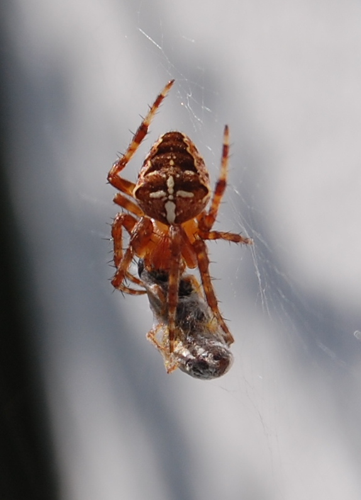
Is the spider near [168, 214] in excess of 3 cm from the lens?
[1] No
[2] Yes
[2] Yes
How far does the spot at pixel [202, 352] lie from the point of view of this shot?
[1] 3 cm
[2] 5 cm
[2] 5 cm
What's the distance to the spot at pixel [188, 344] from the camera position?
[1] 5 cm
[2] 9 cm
[1] 5 cm
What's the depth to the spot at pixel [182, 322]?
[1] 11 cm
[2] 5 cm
[2] 5 cm
